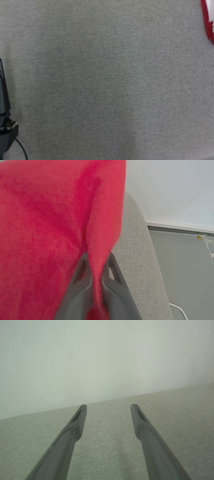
**How far does the spot at pixel x=161, y=203 lie from the point of view of this shot? Use cm. Round it.**
53

**Not the pixel distance, the real one: how far is the spot at pixel x=156, y=172 from the spot at pixel x=177, y=177? Use cm. Round it.**
6

**What's the spatial distance between the spot at pixel x=194, y=166 and the spot at pixel x=154, y=189? Use cm. Round it.**
10

**Is it more than 20 centimetres from the camera to the spot at pixel x=154, y=189? Answer yes or no.**
yes

**Distance of the spot at pixel x=157, y=196 relative to the spot at pixel x=140, y=189? Use cm. Round it.**
7

